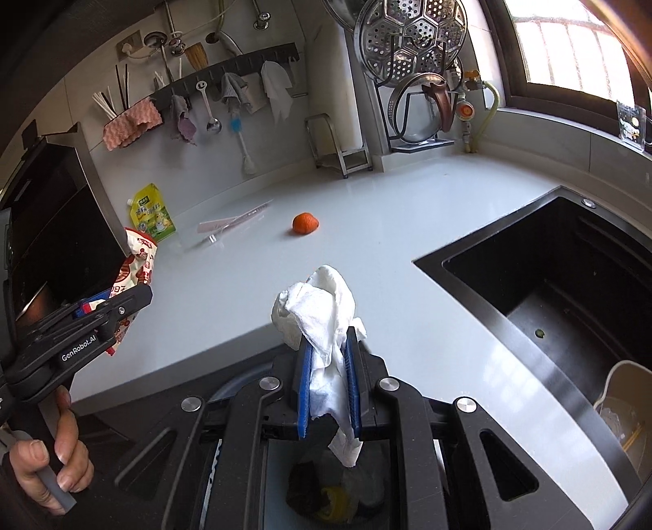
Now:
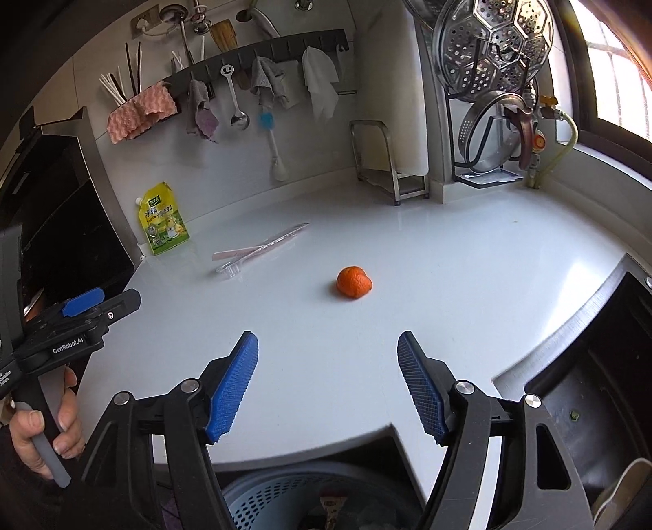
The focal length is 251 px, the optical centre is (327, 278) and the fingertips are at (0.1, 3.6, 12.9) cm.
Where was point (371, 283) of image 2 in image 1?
[317, 221]
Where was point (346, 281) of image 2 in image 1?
[298, 222]
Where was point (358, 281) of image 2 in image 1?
[307, 220]
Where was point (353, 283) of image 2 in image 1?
[304, 222]
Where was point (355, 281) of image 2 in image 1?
[305, 220]
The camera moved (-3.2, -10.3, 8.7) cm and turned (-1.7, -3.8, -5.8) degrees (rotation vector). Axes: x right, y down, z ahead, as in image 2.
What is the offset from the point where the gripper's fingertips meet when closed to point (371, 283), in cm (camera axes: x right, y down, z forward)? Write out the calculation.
In image 1: (317, 221)
Lens distortion: small
With the camera's turn undone = (317, 221) rotated by (1.7, 3.8, 5.8) degrees = (340, 213)
Shift in y = 213 − 283 = -70 px
Pixels from centre = 213 − 278 = -65 px
Depth = (focal length × move down − pixels from centre × move ahead) ÷ shift = (251 × (-10.3) − (-65) × 8.7) ÷ (-70) = (-2585.3 − (-565.5)) ÷ (-70) = -2019.8 ÷ (-70) = 28.9 cm
Right of the camera = (x − centre x) × depth ÷ focal length = (371 − 327) × 28.9 ÷ 251 = 5.1 cm
Down from the camera = (y − centre y) × depth ÷ focal length = (283 − 278) × 28.9 ÷ 251 = 0.6 cm
From the fingertips = (right, down, depth) − fingertips = (5.1, 0.6, 28.9) − (0.1, 3.6, 12.9) = (5.0, -3.0, 16.0) cm
Is that point where the fingertips would close? no
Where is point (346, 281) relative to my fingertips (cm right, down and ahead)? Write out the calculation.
In image 1: (298, 222)
Lens distortion: small
With the camera's turn undone = (298, 222) rotated by (1.7, 3.8, 5.8) degrees = (321, 213)
Shift in y = 213 − 281 = -68 px
Pixels from centre = 213 − 278 = -65 px
Depth = (focal length × move down − pixels from centre × move ahead) ÷ shift = (251 × (-10.3) − (-65) × 8.7) ÷ (-68) = (-2585.3 − (-565.5)) ÷ (-68) = -2019.8 ÷ (-68) = 29.7 cm
Right of the camera = (x − centre x) × depth ÷ focal length = (346 − 327) × 29.7 ÷ 251 = 2.2 cm
Down from the camera = (y − centre y) × depth ÷ focal length = (281 − 278) × 29.7 ÷ 251 = 0.4 cm
From the fingertips = (right, down, depth) − fingertips = (2.2, 0.4, 29.7) − (0.1, 3.6, 12.9) = (2.1, -3.2, 16.8) cm
Is that point where the fingertips would close? no
